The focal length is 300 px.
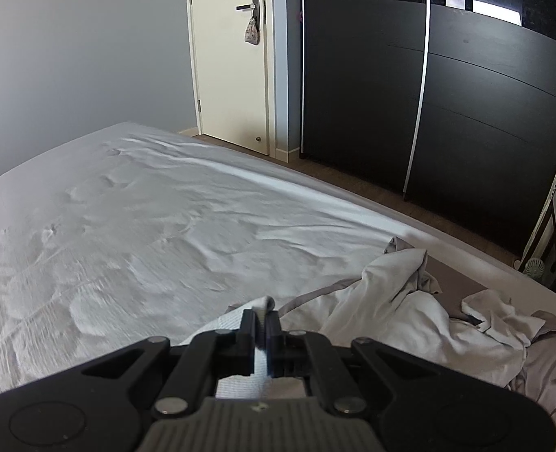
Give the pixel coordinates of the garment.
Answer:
(261,307)

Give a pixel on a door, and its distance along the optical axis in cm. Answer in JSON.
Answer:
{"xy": [232, 60], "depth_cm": 174.0}

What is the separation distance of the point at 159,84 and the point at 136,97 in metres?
0.196

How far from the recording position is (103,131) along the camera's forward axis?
1.046m

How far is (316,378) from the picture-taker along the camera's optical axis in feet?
0.215

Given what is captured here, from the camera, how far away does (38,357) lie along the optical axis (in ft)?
0.919

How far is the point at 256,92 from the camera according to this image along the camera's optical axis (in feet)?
5.694

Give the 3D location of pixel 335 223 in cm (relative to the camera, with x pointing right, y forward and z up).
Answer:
(10.0, 52.3, 0.4)

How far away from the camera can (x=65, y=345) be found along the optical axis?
11.94 inches

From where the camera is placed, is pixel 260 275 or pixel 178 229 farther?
pixel 178 229

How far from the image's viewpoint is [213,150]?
2.612 feet

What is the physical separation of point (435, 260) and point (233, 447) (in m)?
0.470

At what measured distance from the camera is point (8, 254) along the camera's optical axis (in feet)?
1.450

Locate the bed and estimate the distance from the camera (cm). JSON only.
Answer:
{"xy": [124, 223], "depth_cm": 52.3}

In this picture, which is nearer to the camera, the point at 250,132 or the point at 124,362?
the point at 124,362

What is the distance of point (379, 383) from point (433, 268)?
404 mm

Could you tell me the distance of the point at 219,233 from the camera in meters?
0.502

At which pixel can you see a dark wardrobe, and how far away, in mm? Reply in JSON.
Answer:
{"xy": [471, 104], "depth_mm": 1010}

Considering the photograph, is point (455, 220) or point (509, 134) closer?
point (509, 134)

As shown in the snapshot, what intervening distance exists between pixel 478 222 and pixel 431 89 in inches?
24.74

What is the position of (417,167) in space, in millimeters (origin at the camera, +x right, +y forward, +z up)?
(660, 1322, 283)
